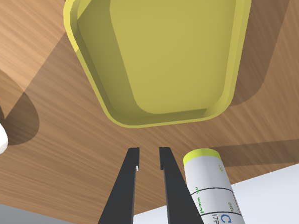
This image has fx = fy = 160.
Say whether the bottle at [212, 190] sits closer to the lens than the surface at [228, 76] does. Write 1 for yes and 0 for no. 0
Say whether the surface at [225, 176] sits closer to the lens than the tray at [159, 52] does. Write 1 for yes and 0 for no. 0
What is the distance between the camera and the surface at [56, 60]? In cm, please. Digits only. 17.6
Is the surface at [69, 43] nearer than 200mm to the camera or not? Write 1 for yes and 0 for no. 1
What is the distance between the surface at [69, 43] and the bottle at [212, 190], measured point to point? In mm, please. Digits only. 255
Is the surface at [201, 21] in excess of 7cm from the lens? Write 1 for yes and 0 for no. 1
